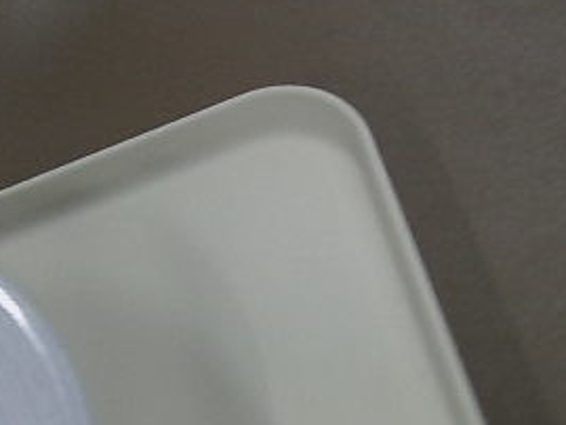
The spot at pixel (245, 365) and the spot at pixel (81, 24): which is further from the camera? The spot at pixel (81, 24)
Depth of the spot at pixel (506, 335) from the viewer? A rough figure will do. 27 centimetres
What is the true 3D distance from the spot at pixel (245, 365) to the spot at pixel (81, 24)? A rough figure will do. 16 centimetres
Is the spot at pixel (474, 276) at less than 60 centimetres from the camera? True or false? True
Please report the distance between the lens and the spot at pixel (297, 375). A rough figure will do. 28 centimetres
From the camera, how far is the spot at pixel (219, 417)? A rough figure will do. 28 centimetres
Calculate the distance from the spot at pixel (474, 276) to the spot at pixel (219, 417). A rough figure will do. 8 centimetres
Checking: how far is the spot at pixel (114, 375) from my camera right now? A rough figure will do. 29 centimetres
